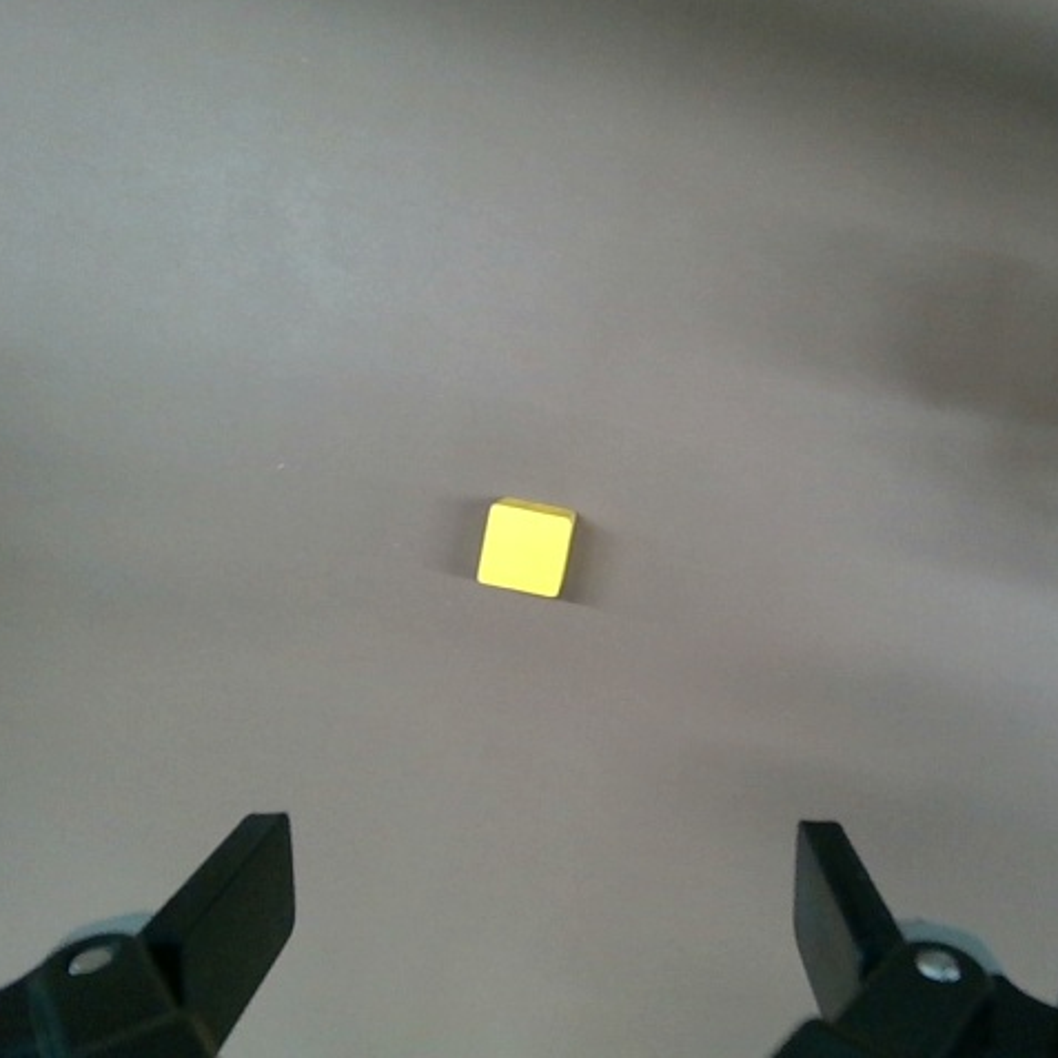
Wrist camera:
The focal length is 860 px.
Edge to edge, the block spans 5.6 cm.
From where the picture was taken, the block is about 51.8 cm away.
